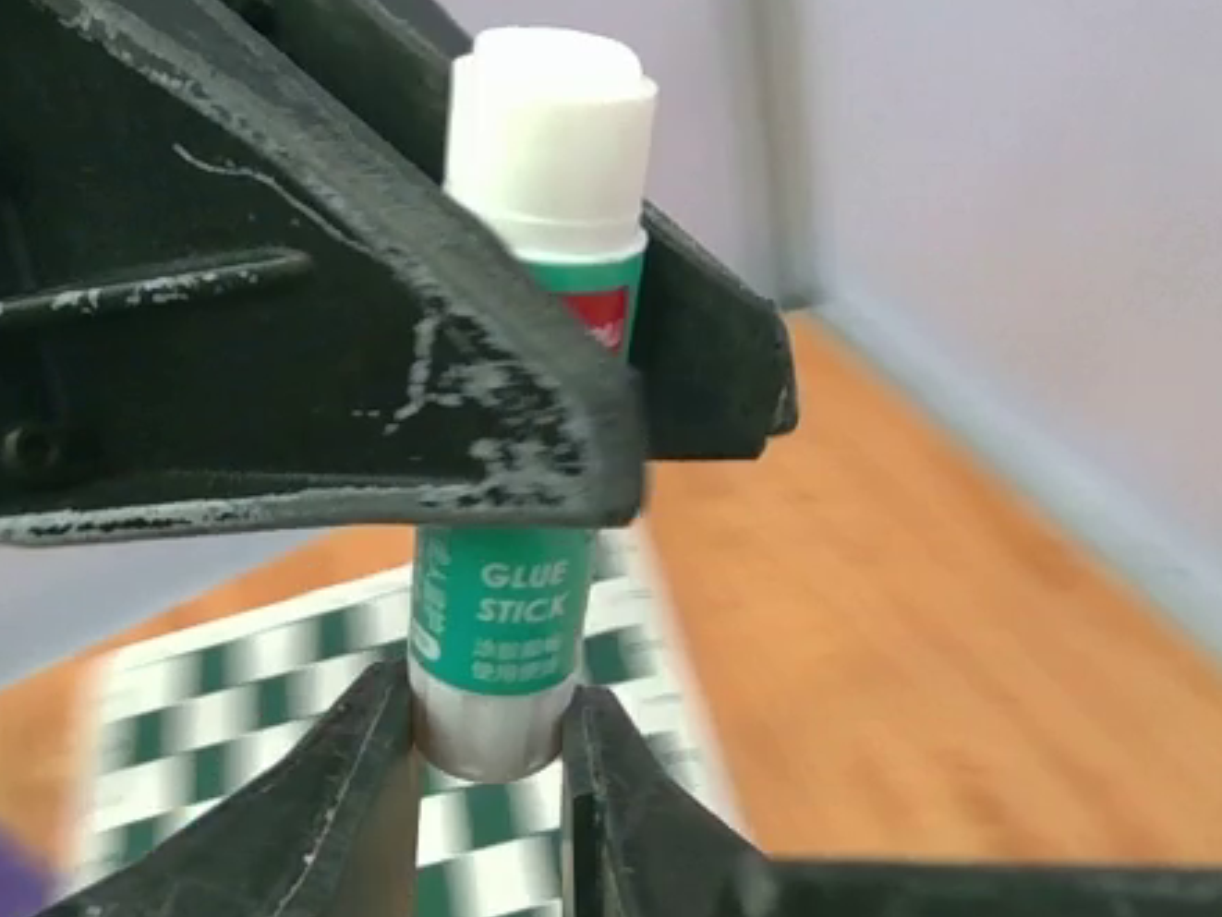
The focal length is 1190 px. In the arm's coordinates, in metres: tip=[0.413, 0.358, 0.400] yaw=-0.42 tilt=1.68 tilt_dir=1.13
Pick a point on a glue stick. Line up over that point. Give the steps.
Glue stick: pixel (555, 92)
Where the gripper would land: (492, 699)
Offset right in the image ≈ 0.023 m
Offset up in the image ≈ -0.001 m
Image right, in the arm's axes = (cos(yaw), sin(yaw)) = (cos(-0.42), sin(-0.42)) = (0.913, -0.408)
Image up, in the arm's axes = (-sin(yaw), cos(yaw)) = (0.408, 0.913)
Move = offset right · image right + offset up · image up = 0.023 · (0.913, -0.408) + (-0.001) · (0.408, 0.913) = (0.021, -0.010) m
Goal = tip + move = (0.413, 0.358) + (0.021, -0.010) = (0.434, 0.348) m
Distance to move = √(0.021² + (-0.010)²) = 0.023 m
Lined up before moving (within 0.02 m)? 0.023 ≥ 0.02, so no
